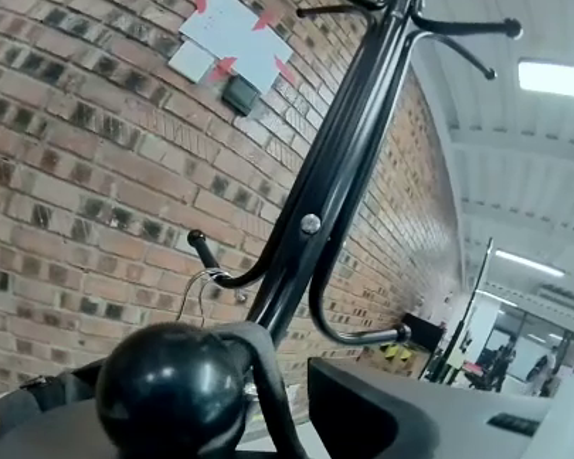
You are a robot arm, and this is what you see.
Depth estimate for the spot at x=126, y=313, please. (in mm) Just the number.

453

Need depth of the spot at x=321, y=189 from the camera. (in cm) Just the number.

14.5

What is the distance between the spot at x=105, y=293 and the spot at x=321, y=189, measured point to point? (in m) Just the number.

0.576

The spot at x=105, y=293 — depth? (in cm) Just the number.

41.5

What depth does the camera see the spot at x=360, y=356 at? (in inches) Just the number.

55.9

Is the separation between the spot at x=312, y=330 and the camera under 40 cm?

No.

